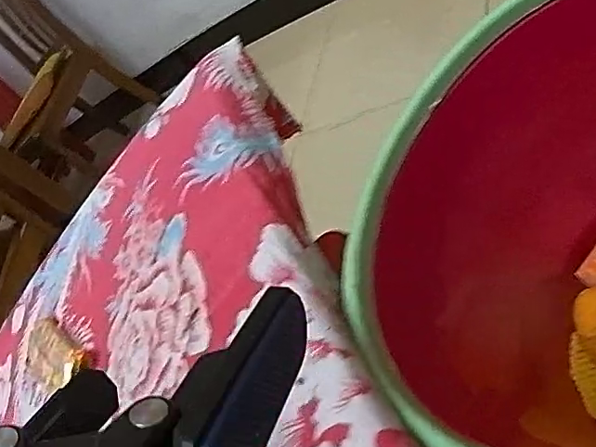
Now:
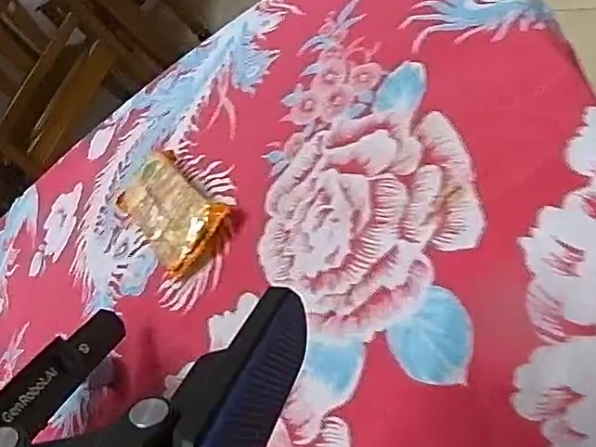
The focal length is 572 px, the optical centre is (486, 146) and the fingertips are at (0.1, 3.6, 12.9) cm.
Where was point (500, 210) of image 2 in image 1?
[218, 319]
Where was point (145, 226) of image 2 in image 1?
[42, 377]
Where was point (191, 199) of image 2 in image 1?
[63, 350]
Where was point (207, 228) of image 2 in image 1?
[74, 369]
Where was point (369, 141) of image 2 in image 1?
[156, 283]
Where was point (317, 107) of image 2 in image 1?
[131, 262]
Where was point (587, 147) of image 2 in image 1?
[261, 259]
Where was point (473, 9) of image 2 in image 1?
[213, 160]
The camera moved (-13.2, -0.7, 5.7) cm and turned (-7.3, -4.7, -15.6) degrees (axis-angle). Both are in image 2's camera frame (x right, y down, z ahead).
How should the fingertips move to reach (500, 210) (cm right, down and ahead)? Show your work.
Match in image 1: (218, 319)
Lens distortion: too large to triangulate
Estimated depth ≈ 21.4 cm
Right of the camera = (x - centre x) × depth / focal length = (500 - 486) × 21.4 / 572 = 0.5 cm
Down from the camera = (y - centre y) × depth / focal length = (210 - 146) × 21.4 / 572 = 2.4 cm
From the fingertips = (right, down, depth) - fingertips = (0.5, 2.4, 21.4) - (0.1, 3.6, 12.9) = (0.4, -1.2, 8.5) cm
Between the fingers? no
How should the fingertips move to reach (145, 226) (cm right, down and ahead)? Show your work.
Match in image 1: (42, 377)
Lens distortion: too large to triangulate
Estimated depth ≈ 27.1 cm
Right of the camera ≈ -18.7 cm
Down from the camera ≈ 4.4 cm
From the fingertips = (right, down, depth) - fingertips = (-18.7, 4.4, 27.1) - (0.1, 3.6, 12.9) = (-18.8, 0.8, 14.2) cm
Between the fingers? no
